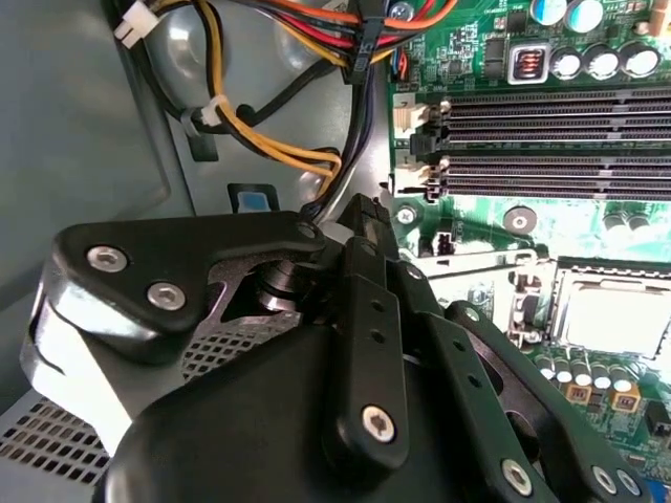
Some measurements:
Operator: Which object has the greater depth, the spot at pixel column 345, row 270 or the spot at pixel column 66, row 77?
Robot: spot at pixel column 66, row 77
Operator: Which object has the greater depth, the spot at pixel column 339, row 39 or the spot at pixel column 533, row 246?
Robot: spot at pixel column 533, row 246
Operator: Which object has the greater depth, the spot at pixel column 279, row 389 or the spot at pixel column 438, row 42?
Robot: spot at pixel column 438, row 42
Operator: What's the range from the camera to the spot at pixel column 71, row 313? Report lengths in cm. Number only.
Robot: 6.6
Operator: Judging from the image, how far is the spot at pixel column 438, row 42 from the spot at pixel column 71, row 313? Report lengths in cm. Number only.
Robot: 12.8
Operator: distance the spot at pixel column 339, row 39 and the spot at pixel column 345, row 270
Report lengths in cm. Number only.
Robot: 6.1
